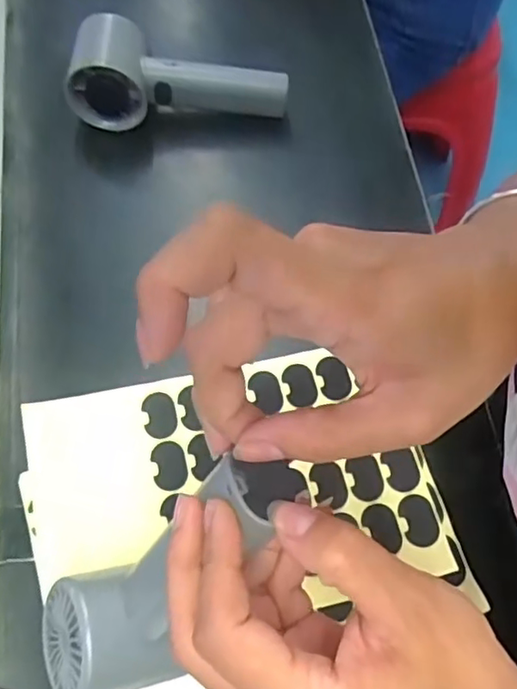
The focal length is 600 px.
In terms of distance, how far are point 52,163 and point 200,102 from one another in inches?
4.68

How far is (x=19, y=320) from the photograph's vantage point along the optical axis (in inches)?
15.54

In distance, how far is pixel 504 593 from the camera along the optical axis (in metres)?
0.396

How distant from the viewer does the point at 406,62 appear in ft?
2.572

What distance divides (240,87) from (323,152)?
0.078 meters

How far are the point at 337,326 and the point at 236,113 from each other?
0.349 m

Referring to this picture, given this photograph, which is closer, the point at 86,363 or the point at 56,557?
the point at 56,557

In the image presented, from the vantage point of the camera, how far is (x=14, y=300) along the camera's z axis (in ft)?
1.322

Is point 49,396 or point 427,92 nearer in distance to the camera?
point 49,396

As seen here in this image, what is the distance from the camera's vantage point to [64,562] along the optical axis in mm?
327

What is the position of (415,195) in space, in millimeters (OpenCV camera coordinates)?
(115, -108, 445)

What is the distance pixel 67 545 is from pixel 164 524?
54 millimetres

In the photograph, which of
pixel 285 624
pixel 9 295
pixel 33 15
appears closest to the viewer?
pixel 285 624

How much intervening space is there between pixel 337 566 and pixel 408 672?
0.124ft

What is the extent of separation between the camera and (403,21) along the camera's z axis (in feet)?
2.391

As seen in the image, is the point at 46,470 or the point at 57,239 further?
the point at 57,239

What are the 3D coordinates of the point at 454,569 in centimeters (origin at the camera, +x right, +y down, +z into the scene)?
(10.8, 12.4, 32.0)

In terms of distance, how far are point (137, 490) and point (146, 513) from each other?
0.048 ft

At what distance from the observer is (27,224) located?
0.433 metres

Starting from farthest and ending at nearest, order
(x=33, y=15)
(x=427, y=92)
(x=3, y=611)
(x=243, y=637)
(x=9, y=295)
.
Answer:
1. (x=427, y=92)
2. (x=33, y=15)
3. (x=9, y=295)
4. (x=3, y=611)
5. (x=243, y=637)

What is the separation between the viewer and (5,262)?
0.420 meters

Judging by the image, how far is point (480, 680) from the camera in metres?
0.181

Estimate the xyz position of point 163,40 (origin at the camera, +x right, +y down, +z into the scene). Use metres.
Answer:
(-0.085, -0.273, 0.566)
